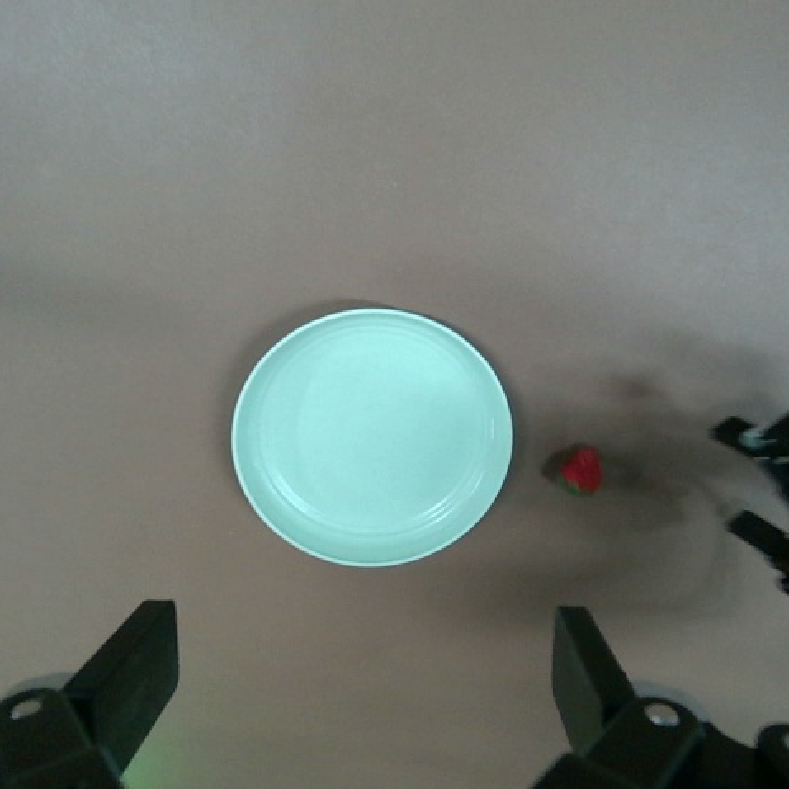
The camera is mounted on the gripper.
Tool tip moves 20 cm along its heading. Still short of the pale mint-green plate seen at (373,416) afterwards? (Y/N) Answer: Y
